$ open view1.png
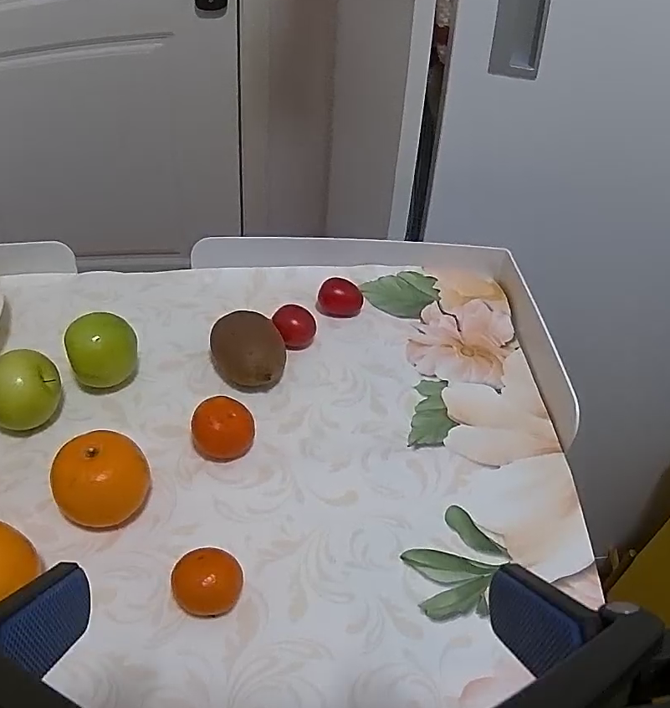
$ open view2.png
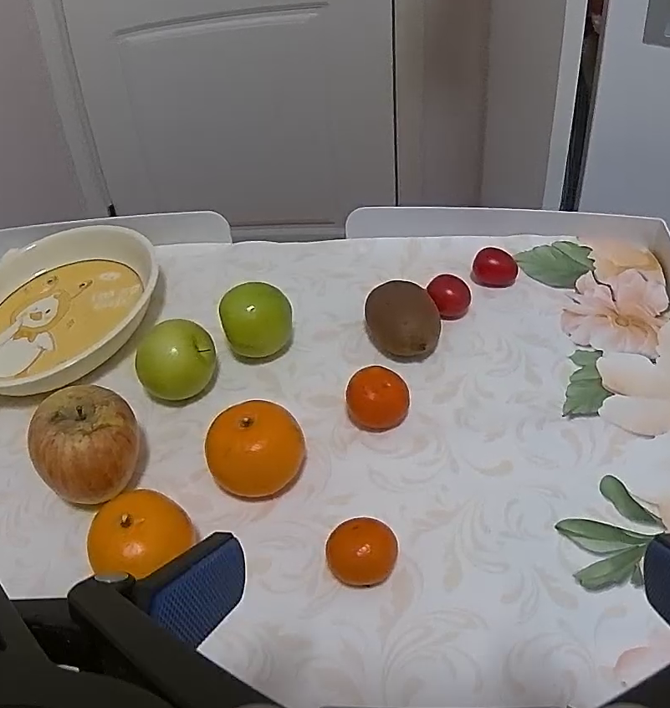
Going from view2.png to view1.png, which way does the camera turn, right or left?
Right.
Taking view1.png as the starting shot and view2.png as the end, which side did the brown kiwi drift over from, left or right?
Left.
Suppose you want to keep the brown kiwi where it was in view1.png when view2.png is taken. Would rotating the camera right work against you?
No.
